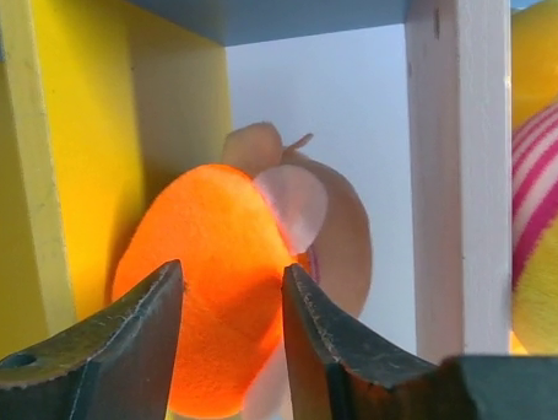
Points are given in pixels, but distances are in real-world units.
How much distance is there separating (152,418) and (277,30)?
8.66 inches

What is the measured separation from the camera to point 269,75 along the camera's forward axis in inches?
16.83

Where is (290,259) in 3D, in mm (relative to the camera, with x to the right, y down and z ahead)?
(3, 16, 159)

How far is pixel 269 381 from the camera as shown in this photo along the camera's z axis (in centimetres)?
15.6

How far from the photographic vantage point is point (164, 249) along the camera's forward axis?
158mm

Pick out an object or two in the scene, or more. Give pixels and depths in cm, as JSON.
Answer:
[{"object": "orange toy", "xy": [207, 220], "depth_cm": 15.6}]

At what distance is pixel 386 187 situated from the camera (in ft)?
1.35

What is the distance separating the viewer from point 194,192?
161 millimetres

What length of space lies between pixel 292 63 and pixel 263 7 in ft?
0.69

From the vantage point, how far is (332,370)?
0.07 metres

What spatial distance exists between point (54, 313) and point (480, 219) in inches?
5.25

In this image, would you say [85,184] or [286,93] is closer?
[85,184]

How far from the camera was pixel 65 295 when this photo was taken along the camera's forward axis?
15.3 centimetres

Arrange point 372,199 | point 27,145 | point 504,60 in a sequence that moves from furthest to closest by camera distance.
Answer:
point 372,199 → point 27,145 → point 504,60

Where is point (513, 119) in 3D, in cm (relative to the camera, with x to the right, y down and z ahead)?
(8.1, -3.1, 17.2)

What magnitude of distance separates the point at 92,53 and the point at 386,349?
0.14m

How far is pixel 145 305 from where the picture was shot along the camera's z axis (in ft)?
0.33

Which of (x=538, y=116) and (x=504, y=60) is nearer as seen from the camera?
(x=504, y=60)
